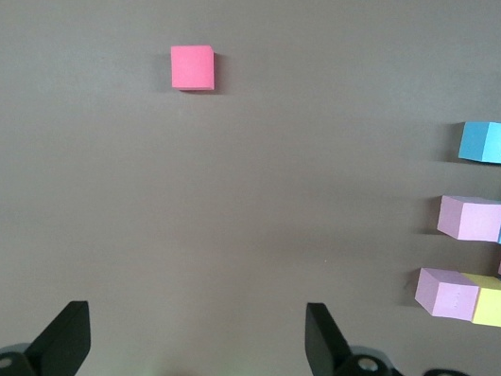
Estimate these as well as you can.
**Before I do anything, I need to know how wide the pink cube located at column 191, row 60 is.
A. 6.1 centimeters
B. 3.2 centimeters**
A.

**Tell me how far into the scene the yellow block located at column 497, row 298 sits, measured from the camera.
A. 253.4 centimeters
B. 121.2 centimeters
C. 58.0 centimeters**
C.

